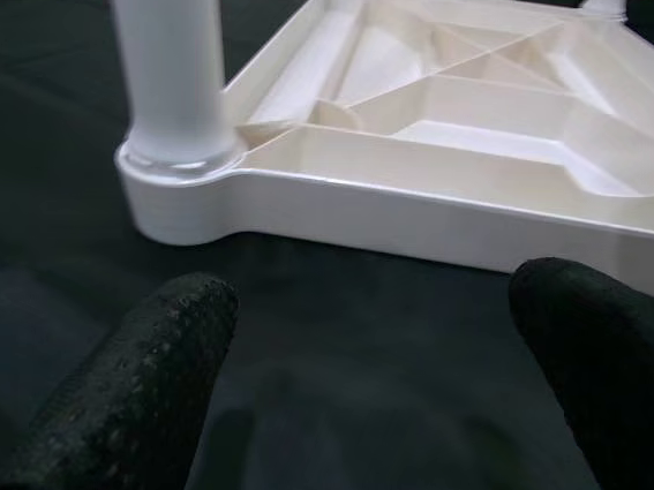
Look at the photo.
Query: Which one's nearer, pixel <20, 227> or pixel <502, 145>?
Result: pixel <20, 227>
Query: Is it pixel <459, 439> or pixel <467, 203> that's closer to the camera?
Result: pixel <459, 439>
Query: Check whether the distance from the camera to pixel <637, 257> exceeds 40 centimeters. Return a boolean.
Result: False
